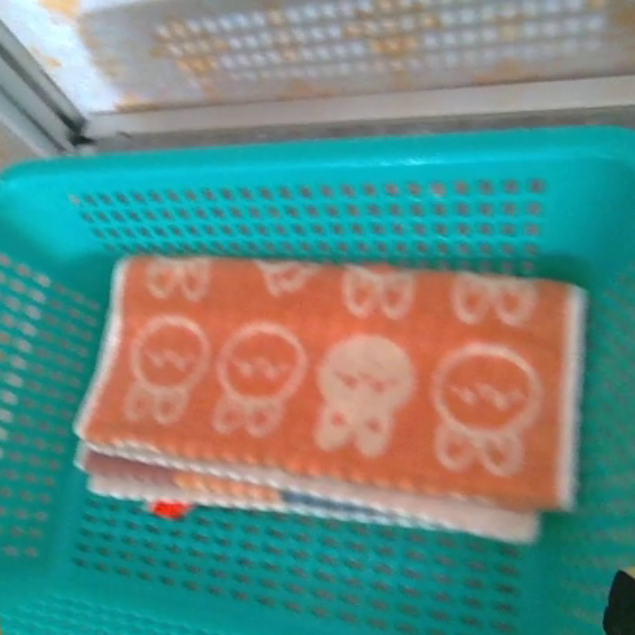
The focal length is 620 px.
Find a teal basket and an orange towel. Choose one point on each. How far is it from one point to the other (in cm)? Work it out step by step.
Teal basket: at (216, 627), depth ≈ 32.7 cm
Orange towel: at (348, 381), depth ≈ 31.7 cm
Difference in the image plane ≈ 14.9 cm
Depth difference = 32.7 - 31.7 = 1.0 cm
Distance = √(difference in the image plane² + depth difference²) = √(14.9² + 1.0²) = 14.9 cm
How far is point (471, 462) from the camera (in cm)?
27.9
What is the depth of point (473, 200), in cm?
27.9
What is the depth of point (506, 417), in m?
0.285
